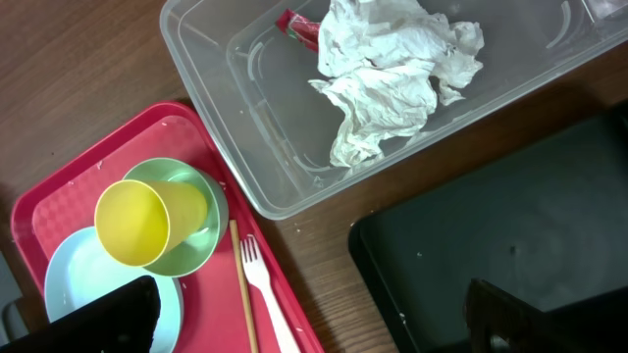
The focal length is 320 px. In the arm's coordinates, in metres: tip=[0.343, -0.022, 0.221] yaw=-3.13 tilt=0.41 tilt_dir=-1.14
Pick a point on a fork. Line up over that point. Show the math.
Fork: at (256, 271)
Spot straight below the gripper: (352, 197)
Gap right in the picture: about -0.100 m
Gap up in the picture: about -0.081 m
Picture right, in the arm's axes = (cos(yaw), sin(yaw)) = (cos(-3.13), sin(-3.13)) = (-1.000, -0.012)
Picture up, in the arm's axes = (-sin(yaw), cos(yaw)) = (0.012, -1.000)
Move = gap right * picture right + gap up * picture up = -0.100 * (-1.000, -0.012) + (-0.081) * (0.012, -1.000) = (0.099, 0.082) m
New position = tip + move = (0.343, -0.022) + (0.099, 0.082) = (0.442, 0.060) m
Distance to move = sqrt(0.099^2 + 0.082^2) = 0.129 m
Lined up before moving (within 0.02 m)? 0.129 >= 0.02, so no
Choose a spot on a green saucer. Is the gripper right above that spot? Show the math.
Green saucer: at (186, 258)
Spot straight below the gripper: (352, 197)
Gap right in the picture: about -0.166 m
Gap up in the picture: about -0.064 m
Picture right, in the arm's axes = (cos(yaw), sin(yaw)) = (cos(-3.13), sin(-3.13)) = (-1.000, -0.012)
Picture up, in the arm's axes = (-sin(yaw), cos(yaw)) = (0.012, -1.000)
Move = gap right * picture right + gap up * picture up = -0.166 * (-1.000, -0.012) + (-0.064) * (0.012, -1.000) = (0.165, 0.066) m
New position = tip + move = (0.343, -0.022) + (0.165, 0.066) = (0.508, 0.044) m
Distance to move = sqrt(0.165^2 + 0.066^2) = 0.178 m
Lined up (within 0.02 m)? 0.178 >= 0.02, so no
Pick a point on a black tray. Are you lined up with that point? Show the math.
Black tray: at (520, 226)
Spot straight below the gripper: (352, 197)
Gap right in the picture: about 0.156 m
Gap up in the picture: about -0.024 m
Picture right, in the arm's axes = (cos(yaw), sin(yaw)) = (cos(-3.13), sin(-3.13)) = (-1.000, -0.012)
Picture up, in the arm's axes = (-sin(yaw), cos(yaw)) = (0.012, -1.000)
Move = gap right * picture right + gap up * picture up = 0.156 * (-1.000, -0.012) + (-0.024) * (0.012, -1.000) = (-0.156, 0.022) m
New position = tip + move = (0.343, -0.022) + (-0.156, 0.022) = (0.187, 0.000) m
Distance to move = sqrt((-0.156)^2 + 0.022^2) = 0.158 m
Lined up (within 0.02 m)? 0.158 >= 0.02, so no
